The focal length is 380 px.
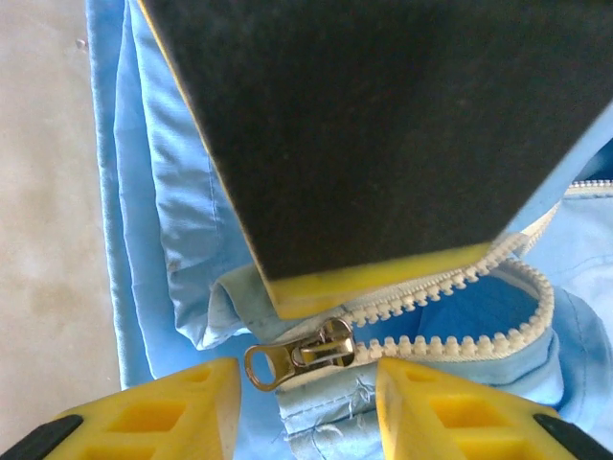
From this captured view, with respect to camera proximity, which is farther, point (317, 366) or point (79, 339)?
point (79, 339)

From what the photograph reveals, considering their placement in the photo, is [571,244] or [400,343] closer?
[400,343]

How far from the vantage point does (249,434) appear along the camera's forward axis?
13.9 cm

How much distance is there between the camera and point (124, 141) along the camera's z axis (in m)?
0.147

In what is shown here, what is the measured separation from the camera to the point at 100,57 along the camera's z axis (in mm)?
152

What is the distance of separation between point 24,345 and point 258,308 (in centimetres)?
8.9

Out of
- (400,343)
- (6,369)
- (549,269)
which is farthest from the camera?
(549,269)

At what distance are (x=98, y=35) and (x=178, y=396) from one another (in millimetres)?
152

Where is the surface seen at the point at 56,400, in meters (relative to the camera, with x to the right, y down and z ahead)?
(-0.084, 0.056, 0.126)

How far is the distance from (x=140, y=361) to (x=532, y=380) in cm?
12.3

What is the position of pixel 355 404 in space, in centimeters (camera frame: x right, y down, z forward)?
(1.2, 4.3, 9.5)

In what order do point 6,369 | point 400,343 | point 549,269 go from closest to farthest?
point 400,343 < point 6,369 < point 549,269

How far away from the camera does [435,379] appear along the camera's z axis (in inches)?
3.01

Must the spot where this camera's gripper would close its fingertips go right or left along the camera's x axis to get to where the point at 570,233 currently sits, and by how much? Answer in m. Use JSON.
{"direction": "right", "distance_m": 0.151}

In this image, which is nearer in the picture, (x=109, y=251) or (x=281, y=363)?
(x=281, y=363)

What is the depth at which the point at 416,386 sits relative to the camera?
2.91 inches

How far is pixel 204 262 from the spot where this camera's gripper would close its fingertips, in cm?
7.1

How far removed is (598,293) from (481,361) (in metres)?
0.182

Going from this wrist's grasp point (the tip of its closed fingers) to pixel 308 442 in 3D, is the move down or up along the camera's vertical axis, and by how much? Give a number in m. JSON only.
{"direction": "down", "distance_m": 0.019}

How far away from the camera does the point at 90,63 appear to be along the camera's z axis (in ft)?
0.496

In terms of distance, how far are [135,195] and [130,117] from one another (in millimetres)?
33

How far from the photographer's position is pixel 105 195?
14.2cm

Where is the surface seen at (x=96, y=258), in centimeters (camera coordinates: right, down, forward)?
(-7.8, 0.9, 13.9)

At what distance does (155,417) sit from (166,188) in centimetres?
9.3

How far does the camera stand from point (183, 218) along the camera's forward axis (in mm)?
147

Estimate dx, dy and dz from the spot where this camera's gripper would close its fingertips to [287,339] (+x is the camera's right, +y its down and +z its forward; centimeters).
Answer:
(-0.5, -0.9, 0.1)

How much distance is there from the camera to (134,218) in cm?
14.1
